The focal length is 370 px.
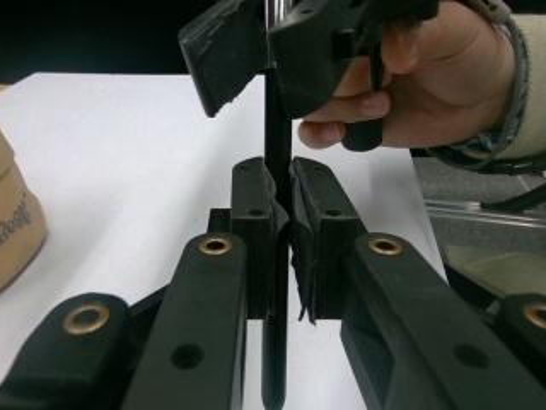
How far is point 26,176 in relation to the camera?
0.990 feet

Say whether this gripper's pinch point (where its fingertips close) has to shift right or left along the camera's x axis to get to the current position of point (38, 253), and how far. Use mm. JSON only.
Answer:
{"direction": "left", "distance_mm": 154}

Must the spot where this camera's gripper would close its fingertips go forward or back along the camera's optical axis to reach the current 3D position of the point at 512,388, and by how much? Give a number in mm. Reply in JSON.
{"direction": "back", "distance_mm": 69}

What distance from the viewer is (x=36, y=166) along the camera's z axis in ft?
1.030

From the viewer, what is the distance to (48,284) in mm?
207

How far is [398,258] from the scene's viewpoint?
0.233ft

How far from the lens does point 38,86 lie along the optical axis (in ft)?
1.636

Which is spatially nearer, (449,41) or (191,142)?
(449,41)

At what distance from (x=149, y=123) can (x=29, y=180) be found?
0.132 metres

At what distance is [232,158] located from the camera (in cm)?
32.3

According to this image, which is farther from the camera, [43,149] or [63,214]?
[43,149]

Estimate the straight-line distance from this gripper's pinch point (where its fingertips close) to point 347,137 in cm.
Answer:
12.4

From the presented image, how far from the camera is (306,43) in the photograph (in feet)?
0.281

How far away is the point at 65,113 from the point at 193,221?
27.0 cm

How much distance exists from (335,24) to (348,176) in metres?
0.207

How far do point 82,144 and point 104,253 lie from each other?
6.68 inches

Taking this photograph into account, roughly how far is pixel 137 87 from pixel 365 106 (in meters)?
0.381

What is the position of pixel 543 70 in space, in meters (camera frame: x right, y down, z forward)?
(0.143, -0.071, 0.204)

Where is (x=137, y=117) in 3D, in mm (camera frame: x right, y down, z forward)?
(-151, -97, 400)

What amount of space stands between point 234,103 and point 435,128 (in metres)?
0.259

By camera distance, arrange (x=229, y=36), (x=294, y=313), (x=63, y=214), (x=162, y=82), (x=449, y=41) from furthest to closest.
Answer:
(x=162, y=82)
(x=63, y=214)
(x=294, y=313)
(x=449, y=41)
(x=229, y=36)

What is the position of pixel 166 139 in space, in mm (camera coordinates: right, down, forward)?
(-104, -64, 354)

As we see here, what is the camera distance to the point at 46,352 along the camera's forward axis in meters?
0.049

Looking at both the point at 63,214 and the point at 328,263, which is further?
the point at 63,214

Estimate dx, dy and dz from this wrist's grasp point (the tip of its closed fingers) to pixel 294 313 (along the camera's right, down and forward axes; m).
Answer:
(0.007, 0.050, 0.081)

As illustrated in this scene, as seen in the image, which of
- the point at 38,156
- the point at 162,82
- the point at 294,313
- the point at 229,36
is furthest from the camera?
the point at 162,82

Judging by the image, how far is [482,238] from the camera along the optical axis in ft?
3.503
